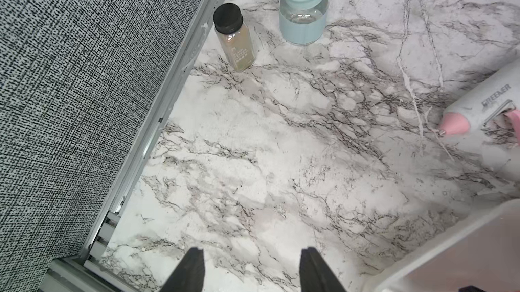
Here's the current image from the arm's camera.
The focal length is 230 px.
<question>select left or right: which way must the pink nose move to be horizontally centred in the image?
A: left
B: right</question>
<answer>A</answer>
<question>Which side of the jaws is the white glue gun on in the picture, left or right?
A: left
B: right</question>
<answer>B</answer>
